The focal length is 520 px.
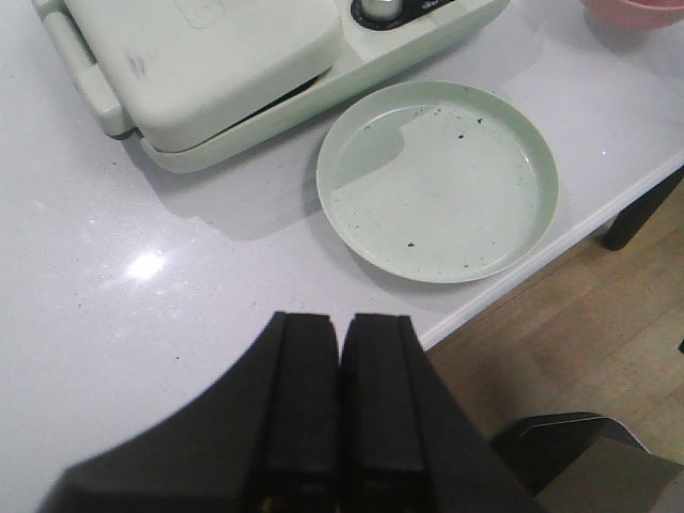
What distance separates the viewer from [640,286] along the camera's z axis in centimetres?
122.3

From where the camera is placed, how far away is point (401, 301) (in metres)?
0.379

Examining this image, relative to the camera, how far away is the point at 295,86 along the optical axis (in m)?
0.380

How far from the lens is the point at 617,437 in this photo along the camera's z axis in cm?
91.6

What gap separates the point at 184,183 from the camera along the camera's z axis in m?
0.429

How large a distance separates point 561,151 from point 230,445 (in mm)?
428

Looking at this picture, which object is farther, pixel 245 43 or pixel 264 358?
pixel 245 43

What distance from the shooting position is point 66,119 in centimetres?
46.1

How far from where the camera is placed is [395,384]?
0.088 metres

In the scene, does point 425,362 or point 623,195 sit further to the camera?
point 623,195

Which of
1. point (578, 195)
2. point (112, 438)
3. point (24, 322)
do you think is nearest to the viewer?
point (112, 438)

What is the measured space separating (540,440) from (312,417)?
3.324 ft

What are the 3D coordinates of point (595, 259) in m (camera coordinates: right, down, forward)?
(0.601, 0.063, 1.255)

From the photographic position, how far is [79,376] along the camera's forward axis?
0.358 m

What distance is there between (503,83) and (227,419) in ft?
1.502

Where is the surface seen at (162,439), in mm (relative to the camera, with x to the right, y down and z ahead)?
(-24, 27, 70)

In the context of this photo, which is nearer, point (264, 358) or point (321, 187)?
point (264, 358)

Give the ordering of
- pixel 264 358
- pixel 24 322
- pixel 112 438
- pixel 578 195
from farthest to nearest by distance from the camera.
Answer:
pixel 578 195
pixel 24 322
pixel 112 438
pixel 264 358

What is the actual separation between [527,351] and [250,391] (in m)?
1.181

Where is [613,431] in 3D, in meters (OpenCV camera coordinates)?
(0.475, 0.348, 0.926)

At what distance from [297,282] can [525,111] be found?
249 mm

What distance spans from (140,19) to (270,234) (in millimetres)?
178

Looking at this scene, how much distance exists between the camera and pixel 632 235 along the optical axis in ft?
3.908
